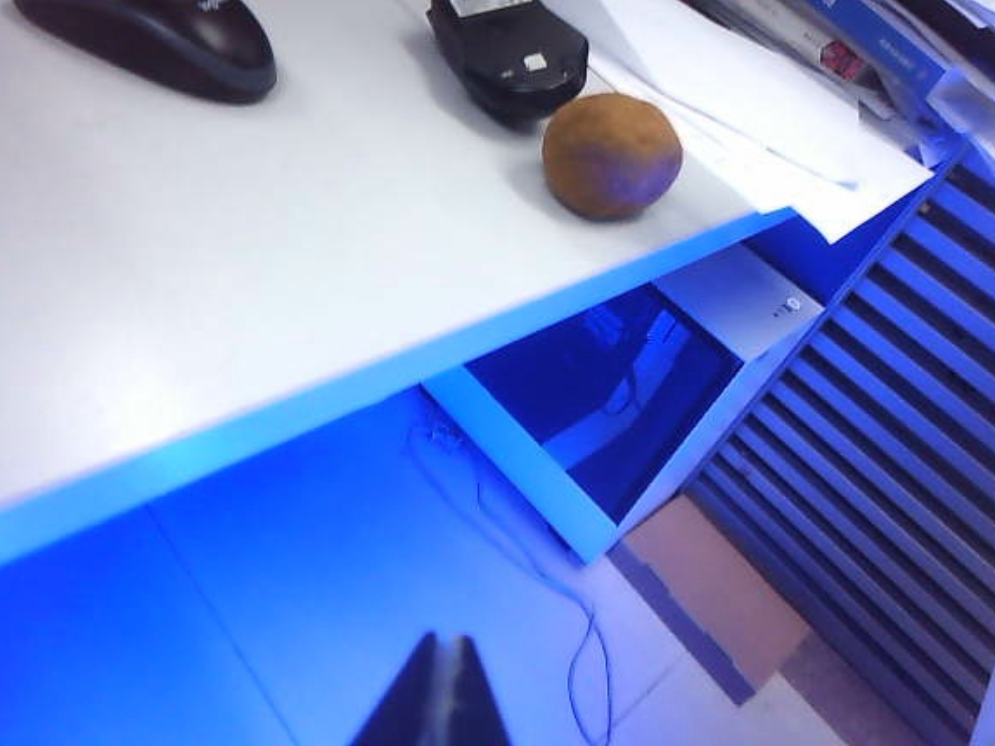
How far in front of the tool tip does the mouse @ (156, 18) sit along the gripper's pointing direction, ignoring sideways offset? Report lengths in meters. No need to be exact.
0.28 m

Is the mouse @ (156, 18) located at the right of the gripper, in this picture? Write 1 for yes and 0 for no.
0

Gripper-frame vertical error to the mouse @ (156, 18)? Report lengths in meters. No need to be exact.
up 0.04 m

